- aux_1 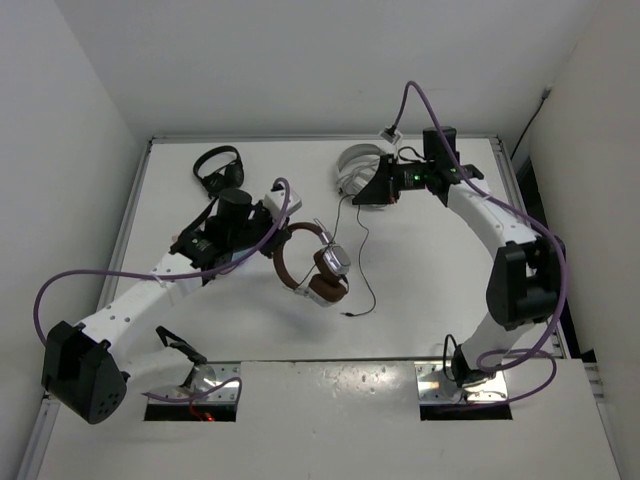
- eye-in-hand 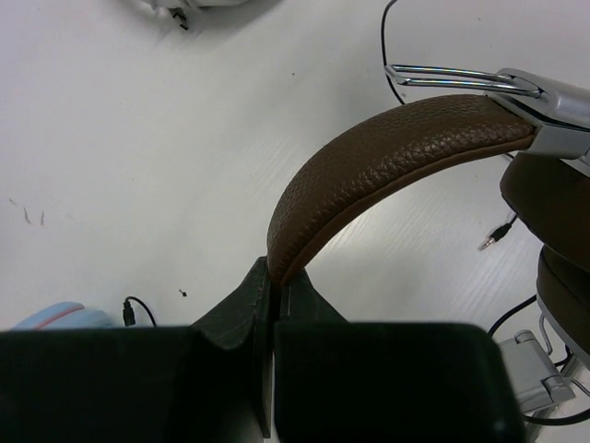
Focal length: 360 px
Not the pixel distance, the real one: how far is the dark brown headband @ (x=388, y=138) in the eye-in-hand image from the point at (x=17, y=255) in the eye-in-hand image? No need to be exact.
~39 cm
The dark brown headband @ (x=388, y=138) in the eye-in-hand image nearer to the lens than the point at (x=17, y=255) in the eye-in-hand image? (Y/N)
Y
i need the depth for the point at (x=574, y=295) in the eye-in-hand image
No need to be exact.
~15 cm
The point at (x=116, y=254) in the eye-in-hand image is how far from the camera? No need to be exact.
~34 cm
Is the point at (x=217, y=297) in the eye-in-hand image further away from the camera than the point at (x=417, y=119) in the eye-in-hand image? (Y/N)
Y
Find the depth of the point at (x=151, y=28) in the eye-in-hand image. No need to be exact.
~38 cm
